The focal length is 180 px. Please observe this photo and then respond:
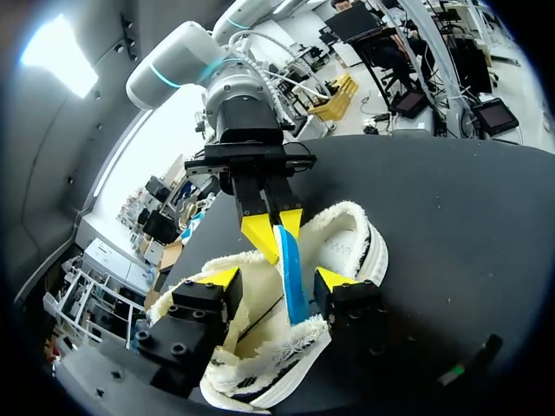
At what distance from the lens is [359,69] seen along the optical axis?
2.567 metres

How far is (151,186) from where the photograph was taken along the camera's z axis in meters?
3.565

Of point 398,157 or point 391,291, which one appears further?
point 398,157

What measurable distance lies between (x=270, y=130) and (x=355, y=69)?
3.916 meters

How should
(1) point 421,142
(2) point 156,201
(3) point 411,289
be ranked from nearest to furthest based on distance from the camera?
1. (3) point 411,289
2. (1) point 421,142
3. (2) point 156,201

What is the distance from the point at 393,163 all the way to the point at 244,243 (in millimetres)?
260

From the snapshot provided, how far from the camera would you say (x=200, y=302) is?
7.2 cm

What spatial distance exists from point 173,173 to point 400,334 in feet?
15.428

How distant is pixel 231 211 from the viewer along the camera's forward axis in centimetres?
42.7

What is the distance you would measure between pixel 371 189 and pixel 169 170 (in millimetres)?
4629

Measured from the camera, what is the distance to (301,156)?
191mm

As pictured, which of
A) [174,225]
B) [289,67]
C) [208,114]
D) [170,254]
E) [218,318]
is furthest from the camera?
[289,67]

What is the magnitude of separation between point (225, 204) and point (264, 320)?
0.372 metres

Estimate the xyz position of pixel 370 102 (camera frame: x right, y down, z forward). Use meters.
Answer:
(1.060, -1.169, 1.703)

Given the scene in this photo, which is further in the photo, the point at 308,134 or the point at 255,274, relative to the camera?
the point at 308,134

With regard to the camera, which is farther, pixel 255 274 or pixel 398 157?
pixel 398 157

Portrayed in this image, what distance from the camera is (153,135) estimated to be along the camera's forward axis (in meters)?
3.496

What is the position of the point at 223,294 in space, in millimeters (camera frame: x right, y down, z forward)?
(-28, 45, 79)

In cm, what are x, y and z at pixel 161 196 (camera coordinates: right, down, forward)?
(-277.3, -16.6, 369.2)

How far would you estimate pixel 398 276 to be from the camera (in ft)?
0.387

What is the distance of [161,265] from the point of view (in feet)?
3.703

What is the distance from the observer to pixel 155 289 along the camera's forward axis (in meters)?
1.069

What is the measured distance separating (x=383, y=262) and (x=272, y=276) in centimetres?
9.2
